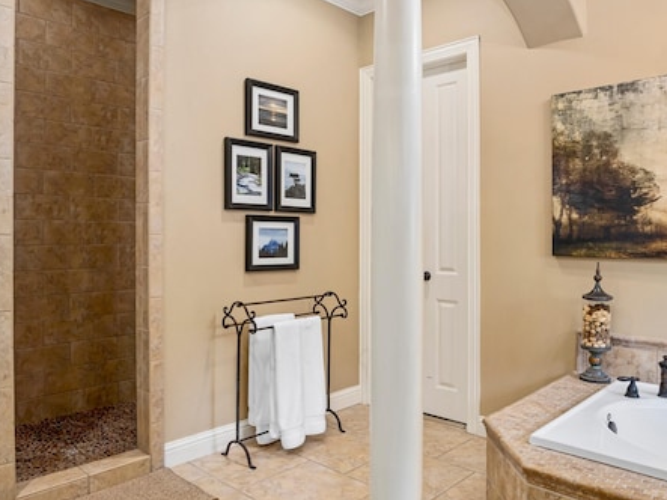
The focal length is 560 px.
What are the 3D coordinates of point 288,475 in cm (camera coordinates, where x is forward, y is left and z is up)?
(289, 23, -115)

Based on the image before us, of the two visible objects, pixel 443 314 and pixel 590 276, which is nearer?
pixel 590 276

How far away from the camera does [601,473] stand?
5.70ft

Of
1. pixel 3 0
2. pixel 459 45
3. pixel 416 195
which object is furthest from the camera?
pixel 459 45

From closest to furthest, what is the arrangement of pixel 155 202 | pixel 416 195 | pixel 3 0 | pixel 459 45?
pixel 416 195
pixel 3 0
pixel 155 202
pixel 459 45

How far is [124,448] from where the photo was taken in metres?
3.08

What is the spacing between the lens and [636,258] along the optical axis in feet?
9.14

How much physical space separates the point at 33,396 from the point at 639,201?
143 inches

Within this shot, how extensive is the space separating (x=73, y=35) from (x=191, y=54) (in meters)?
1.14

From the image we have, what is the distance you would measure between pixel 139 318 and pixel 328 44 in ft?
7.26

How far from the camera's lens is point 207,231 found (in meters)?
3.12

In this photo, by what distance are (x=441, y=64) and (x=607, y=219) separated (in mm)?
1494

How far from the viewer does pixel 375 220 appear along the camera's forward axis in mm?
1933

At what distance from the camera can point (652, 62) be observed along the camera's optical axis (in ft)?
8.93

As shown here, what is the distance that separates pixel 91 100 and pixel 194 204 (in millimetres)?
1308

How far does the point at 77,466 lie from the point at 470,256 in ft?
7.94

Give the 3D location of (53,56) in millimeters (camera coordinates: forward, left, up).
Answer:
(3532, 1768, 1223)

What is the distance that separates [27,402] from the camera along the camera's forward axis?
3.46 m

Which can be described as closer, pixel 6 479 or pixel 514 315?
pixel 6 479

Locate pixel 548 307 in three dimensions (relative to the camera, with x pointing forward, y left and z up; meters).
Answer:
(3.12, -1.21, -0.32)

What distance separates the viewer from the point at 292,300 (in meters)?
3.60

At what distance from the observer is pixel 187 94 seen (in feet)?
9.85
